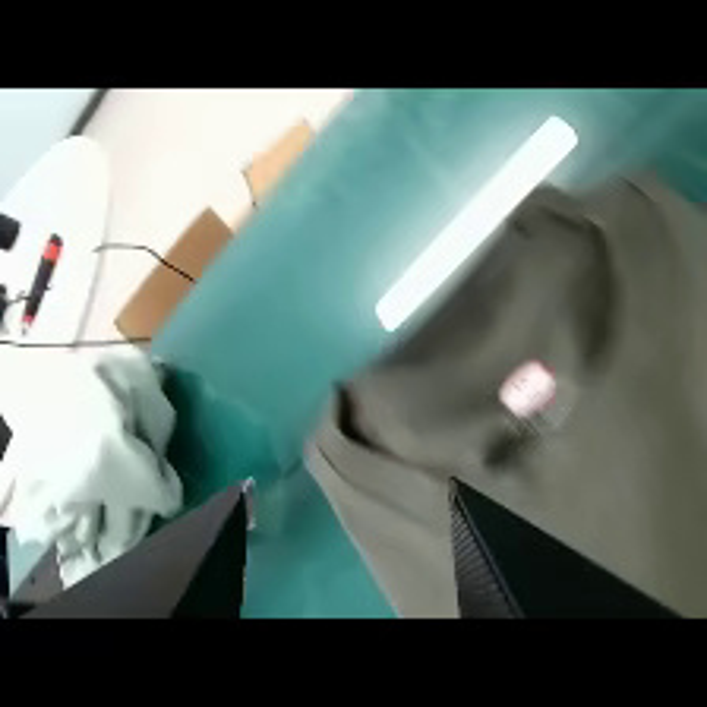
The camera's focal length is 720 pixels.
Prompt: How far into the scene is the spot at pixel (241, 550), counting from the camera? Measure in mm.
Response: The estimated depth of the spot at pixel (241, 550) from the camera is 155 millimeters.

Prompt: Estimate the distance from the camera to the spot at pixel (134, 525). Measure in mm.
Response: The spot at pixel (134, 525) lies at roughly 448 millimeters from the camera.

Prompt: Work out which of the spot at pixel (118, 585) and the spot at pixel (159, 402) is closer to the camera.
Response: Between the spot at pixel (159, 402) and the spot at pixel (118, 585), the nearer to the camera turns out to be the spot at pixel (118, 585).

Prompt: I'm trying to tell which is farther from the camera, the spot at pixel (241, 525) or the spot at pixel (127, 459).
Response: Of the spot at pixel (241, 525) and the spot at pixel (127, 459), the camera is farther from the spot at pixel (127, 459).

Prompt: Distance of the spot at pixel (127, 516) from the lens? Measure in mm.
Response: The depth of the spot at pixel (127, 516) is 439 millimeters.

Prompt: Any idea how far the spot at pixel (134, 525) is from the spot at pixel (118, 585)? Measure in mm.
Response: Straight-line distance, the spot at pixel (134, 525) to the spot at pixel (118, 585): 349 millimeters.

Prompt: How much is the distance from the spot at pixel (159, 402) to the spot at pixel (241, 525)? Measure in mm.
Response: The actual distance between the spot at pixel (159, 402) and the spot at pixel (241, 525) is close to 301 millimeters.

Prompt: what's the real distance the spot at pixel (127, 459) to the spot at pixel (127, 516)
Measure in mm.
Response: The distance from the spot at pixel (127, 459) to the spot at pixel (127, 516) is 46 millimeters.

